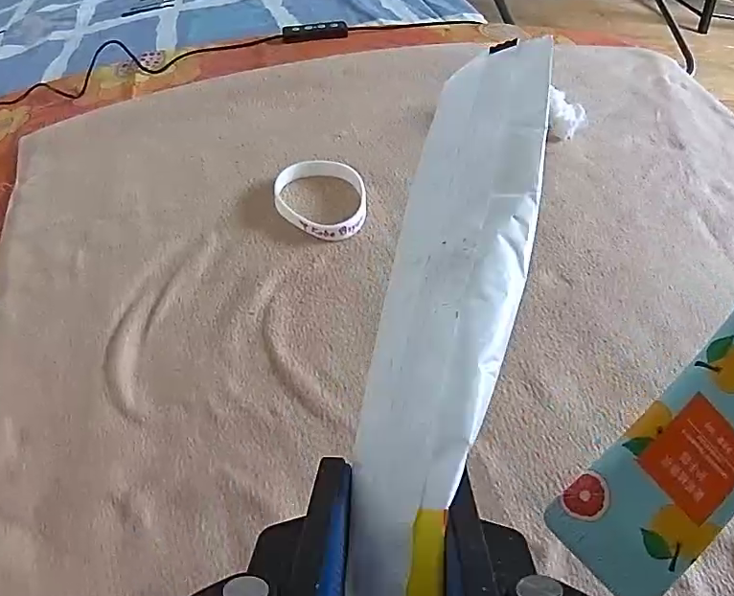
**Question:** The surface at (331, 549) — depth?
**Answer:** Around 0.086 metres

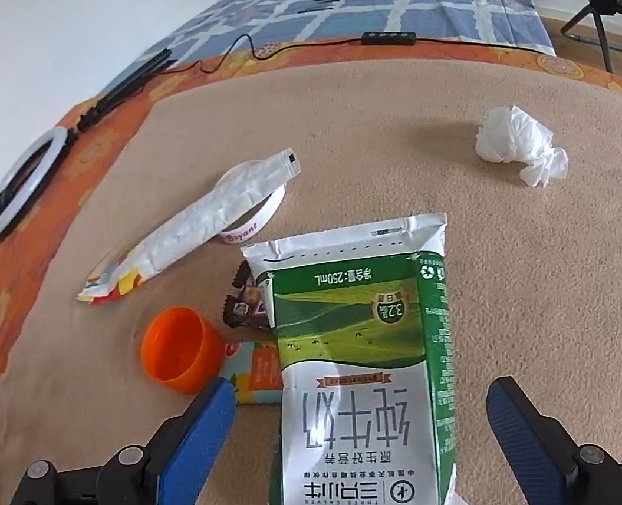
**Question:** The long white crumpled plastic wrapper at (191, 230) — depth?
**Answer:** Around 0.231 metres

